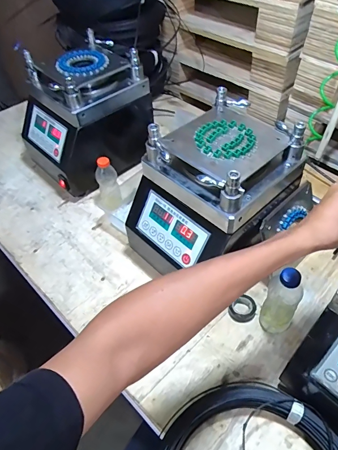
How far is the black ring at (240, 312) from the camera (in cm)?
65.5
